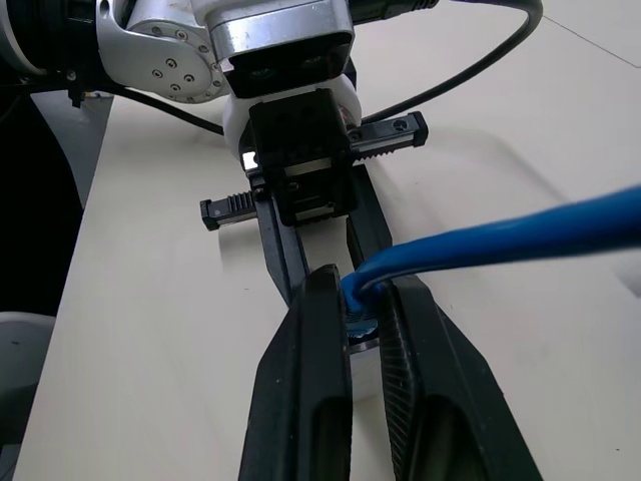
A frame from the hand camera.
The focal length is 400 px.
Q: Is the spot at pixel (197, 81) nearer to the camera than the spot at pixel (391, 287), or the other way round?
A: spot at pixel (391, 287)
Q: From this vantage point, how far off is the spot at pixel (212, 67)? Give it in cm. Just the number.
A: 21.0
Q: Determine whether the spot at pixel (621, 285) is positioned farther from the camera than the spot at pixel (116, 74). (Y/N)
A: N
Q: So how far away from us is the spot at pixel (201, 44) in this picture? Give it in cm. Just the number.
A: 19.8
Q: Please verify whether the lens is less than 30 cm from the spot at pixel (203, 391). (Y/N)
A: Y
